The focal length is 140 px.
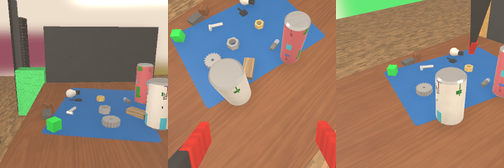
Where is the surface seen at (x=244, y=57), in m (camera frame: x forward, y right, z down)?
(0.416, -0.020, -0.078)

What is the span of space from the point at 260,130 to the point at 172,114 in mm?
227

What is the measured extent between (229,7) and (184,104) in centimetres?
35.3

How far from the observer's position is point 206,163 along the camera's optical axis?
12.66 inches

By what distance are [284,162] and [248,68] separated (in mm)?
241

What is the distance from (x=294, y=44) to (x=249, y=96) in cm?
16.2

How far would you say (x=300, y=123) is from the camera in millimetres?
329

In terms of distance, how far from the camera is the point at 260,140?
0.326 metres

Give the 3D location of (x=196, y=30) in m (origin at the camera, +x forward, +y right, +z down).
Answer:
(0.476, -0.178, -0.175)

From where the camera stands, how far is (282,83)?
1.220 feet

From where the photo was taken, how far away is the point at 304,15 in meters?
0.279

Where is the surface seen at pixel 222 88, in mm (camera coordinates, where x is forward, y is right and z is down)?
(253, -51, 8)

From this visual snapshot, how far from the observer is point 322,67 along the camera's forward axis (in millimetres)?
377

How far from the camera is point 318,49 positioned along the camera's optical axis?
0.399 m

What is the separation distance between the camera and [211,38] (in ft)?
1.496

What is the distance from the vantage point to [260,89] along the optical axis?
37.3cm
